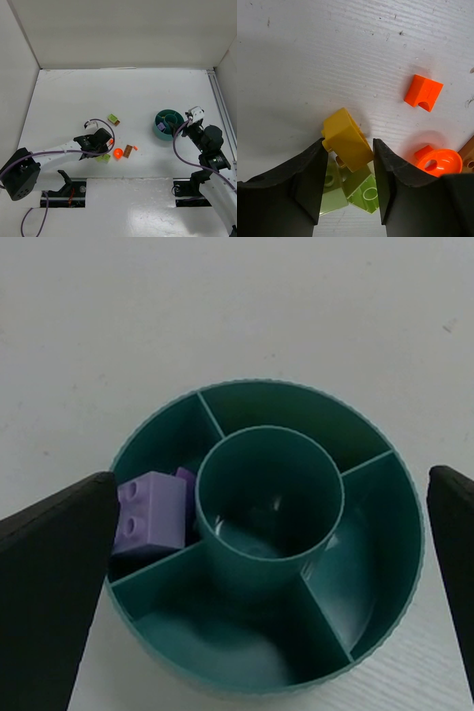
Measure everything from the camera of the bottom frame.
Please say if the purple studded brick at pixel x=152, y=515 is on the left or right of the tool. Tell me briefly.

Confirmed: left.

Tell me the along-axis distance from the gripper's tips to the purple studded brick at pixel x=152, y=515. Tell me briefly.

The purple studded brick at pixel x=152, y=515: 30 millimetres.

